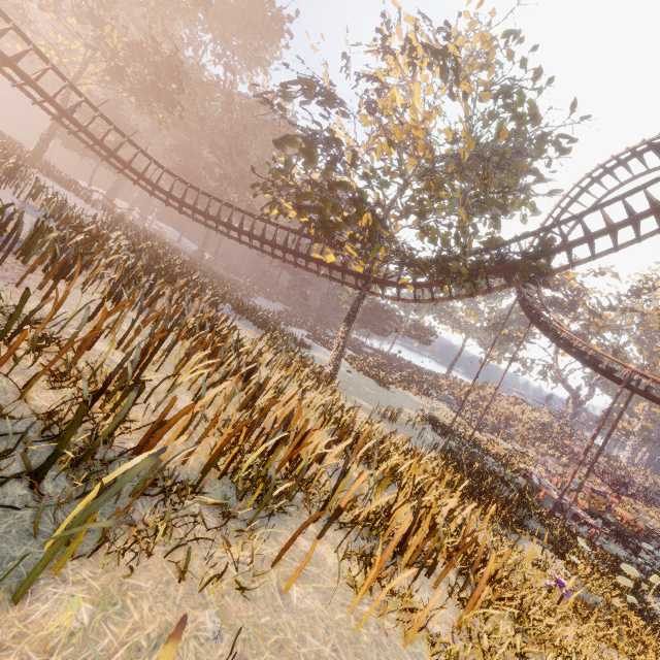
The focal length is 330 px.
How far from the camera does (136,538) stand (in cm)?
291

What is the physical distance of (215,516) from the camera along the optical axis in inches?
150

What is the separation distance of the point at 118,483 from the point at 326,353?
34.0 meters

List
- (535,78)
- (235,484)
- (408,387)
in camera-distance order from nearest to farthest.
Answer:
(235,484), (535,78), (408,387)

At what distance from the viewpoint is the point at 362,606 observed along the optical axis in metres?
4.04

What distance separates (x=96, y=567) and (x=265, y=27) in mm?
67942

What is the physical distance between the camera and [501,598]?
6.64 m

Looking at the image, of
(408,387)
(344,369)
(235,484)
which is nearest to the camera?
(235,484)

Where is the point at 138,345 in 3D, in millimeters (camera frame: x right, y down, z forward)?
(-2581, 216, 4453)

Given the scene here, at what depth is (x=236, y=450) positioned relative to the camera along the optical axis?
4.49 m

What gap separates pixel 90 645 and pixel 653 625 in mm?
20685

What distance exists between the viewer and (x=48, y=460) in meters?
2.69

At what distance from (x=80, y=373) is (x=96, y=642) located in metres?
2.97

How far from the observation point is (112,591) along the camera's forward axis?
240 centimetres

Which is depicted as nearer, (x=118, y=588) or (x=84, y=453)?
(x=118, y=588)

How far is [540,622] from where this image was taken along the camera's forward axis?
257 inches

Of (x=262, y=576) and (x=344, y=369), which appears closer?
(x=262, y=576)

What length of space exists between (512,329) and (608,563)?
64.0 metres

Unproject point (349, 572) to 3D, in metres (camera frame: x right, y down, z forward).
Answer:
(0.25, 3.14, 4.26)

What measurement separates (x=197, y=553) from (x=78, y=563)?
3.47 feet

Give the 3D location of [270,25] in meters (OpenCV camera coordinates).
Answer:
(-8.96, -46.03, 49.84)

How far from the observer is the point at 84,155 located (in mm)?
41625

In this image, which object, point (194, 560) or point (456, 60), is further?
point (456, 60)
